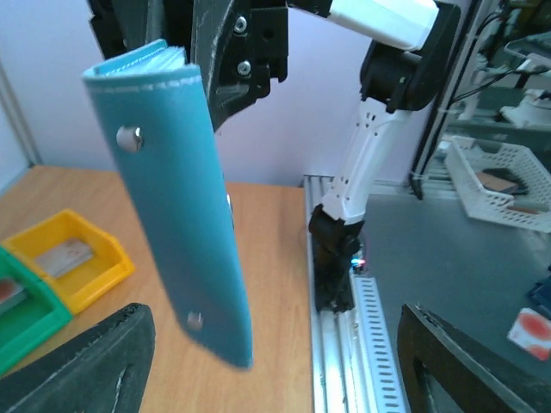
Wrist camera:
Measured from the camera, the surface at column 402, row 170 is 87.6 cm away.
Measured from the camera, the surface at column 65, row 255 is 62.0 cm away.
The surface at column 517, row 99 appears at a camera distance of 125.7 cm.
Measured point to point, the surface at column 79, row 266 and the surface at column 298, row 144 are 54.4 cm apart.
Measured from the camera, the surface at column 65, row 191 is 79.1 cm away.
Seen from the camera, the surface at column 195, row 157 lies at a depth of 8.8 cm.
